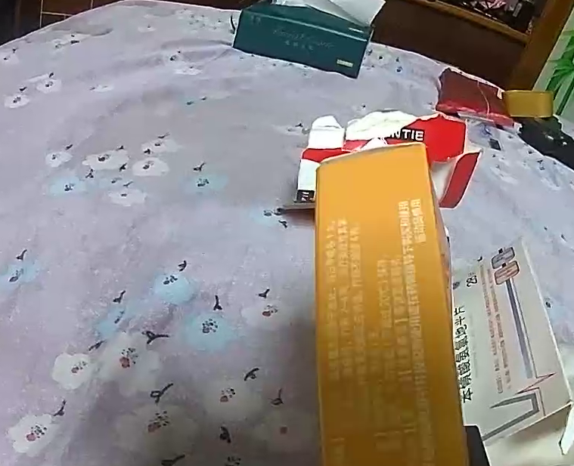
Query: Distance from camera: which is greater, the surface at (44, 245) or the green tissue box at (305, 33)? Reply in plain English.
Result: That would be the green tissue box at (305, 33).
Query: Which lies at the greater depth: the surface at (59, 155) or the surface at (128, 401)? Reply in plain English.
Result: The surface at (59, 155) lies farther out.
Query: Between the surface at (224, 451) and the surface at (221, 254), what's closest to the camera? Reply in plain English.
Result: The surface at (224, 451) sits closer.
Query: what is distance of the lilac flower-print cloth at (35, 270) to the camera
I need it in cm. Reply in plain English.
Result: Roughly 19.6 centimetres from the viewpoint.
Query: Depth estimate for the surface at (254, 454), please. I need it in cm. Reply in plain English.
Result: Roughly 14.4 centimetres from the viewpoint.
